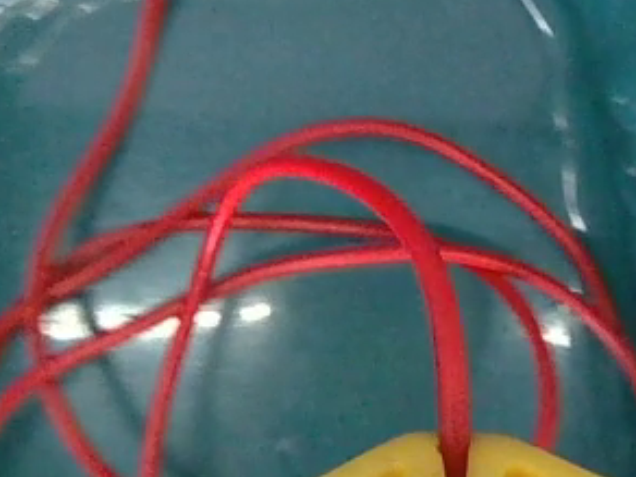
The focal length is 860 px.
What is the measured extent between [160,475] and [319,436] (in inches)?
1.27

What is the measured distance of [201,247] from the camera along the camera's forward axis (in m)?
0.174

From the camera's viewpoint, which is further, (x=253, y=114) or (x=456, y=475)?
(x=253, y=114)

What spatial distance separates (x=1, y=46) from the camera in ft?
0.583

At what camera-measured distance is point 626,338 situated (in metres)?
0.165

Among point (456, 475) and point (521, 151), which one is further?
point (521, 151)

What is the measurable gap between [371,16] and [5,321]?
0.093 m

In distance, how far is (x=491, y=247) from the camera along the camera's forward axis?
0.173 metres

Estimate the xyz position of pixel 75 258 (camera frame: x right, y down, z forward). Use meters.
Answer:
(-0.047, 0.003, 0.178)

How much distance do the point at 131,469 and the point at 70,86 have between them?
7.7 cm

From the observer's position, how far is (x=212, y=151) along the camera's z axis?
177 millimetres

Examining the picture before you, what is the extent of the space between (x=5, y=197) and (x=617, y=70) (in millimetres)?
122

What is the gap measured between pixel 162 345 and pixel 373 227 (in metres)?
0.048

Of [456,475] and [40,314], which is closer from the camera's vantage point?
[456,475]

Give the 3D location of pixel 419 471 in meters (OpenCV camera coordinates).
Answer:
(0.010, 0.022, 0.083)

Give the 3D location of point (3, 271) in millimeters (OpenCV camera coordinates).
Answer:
(-61, 6, 181)

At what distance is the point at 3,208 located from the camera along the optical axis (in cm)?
18.0

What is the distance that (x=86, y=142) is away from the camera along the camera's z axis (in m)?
0.178

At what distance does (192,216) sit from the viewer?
0.177 metres

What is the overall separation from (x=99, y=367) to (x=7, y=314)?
0.066ft

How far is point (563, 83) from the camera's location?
167 millimetres
